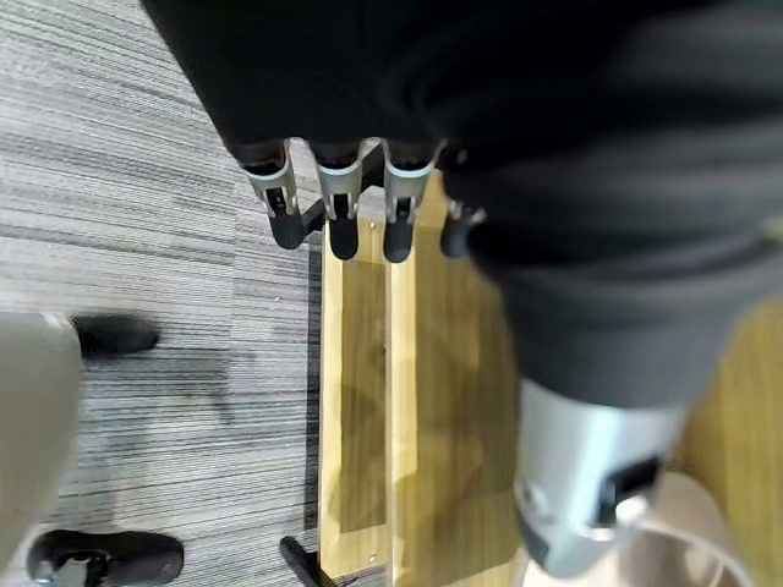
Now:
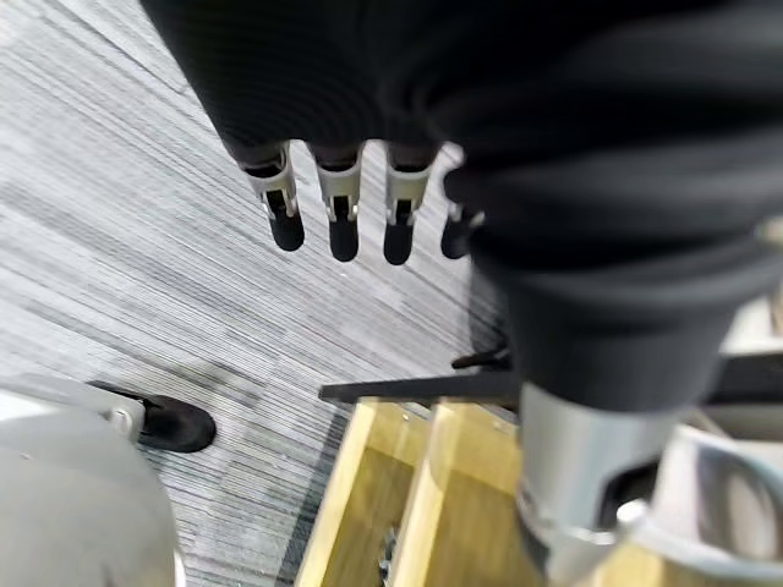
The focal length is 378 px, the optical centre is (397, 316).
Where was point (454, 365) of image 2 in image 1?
hidden
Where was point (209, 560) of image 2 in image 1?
[247, 391]
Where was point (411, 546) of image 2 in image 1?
[400, 299]
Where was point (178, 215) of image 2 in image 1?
[64, 86]
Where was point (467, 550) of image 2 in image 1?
[448, 297]
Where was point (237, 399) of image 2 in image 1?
[212, 259]
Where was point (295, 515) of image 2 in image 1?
[306, 343]
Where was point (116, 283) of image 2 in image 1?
[38, 173]
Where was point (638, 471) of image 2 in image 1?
on the gripper
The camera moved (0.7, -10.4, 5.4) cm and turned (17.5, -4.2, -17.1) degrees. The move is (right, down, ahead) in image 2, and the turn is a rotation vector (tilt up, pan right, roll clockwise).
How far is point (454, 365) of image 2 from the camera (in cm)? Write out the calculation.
Match in image 1: hidden, so can't triangulate
Estimated depth: about 81.6 cm
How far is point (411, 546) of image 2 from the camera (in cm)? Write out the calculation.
Match in image 1: (400, 299)
Lens distortion: small
Without the rotation = (400, 299) rotated by (-17.5, 4.2, 17.1) degrees = (416, 421)
Parallax in y = 421 - 546 = -125 px
Pixels from centre = 421 - 316 = 105 px
Depth = (focal length * move down - pixels from centre * move ahead) / parallax = (378 * (-10.4) - 105 * 5.4) / (-125) = (-3931.2 - 567) / (-125) = -4498.2 / (-125) = 36.0 cm
